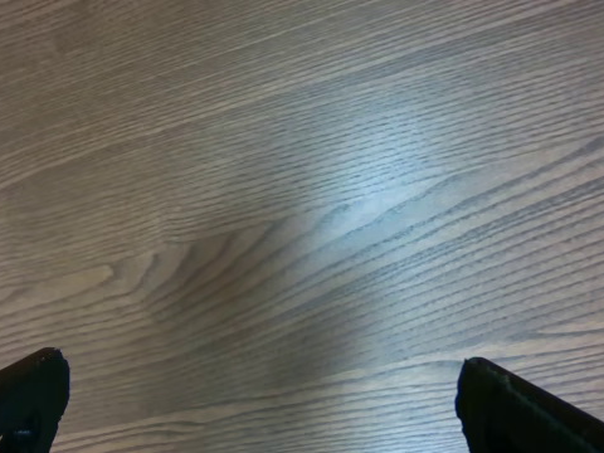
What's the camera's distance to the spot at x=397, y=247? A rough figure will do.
30 cm
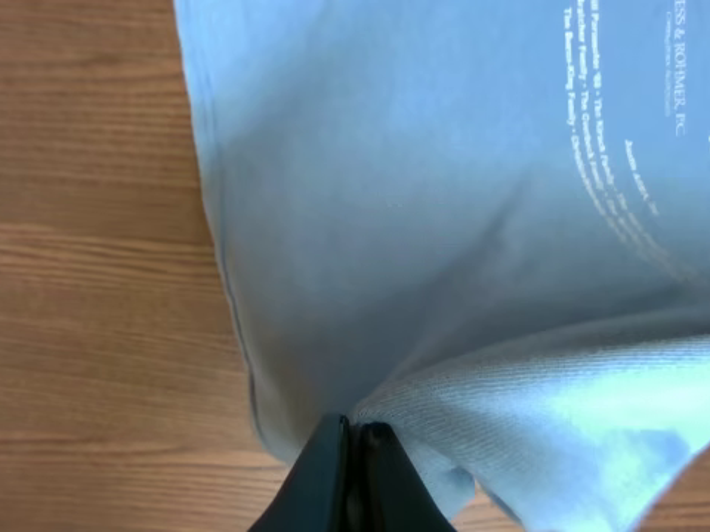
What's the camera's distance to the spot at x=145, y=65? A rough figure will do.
32 cm
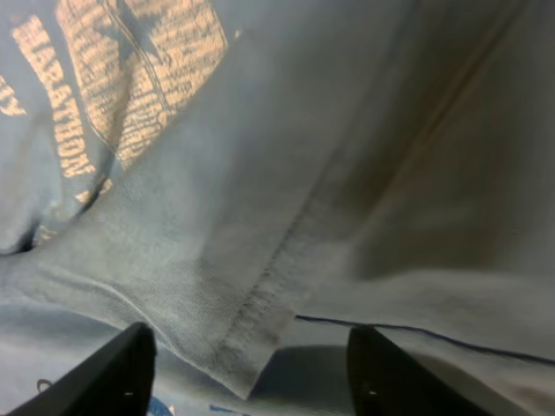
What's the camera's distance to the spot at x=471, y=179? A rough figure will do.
10 cm
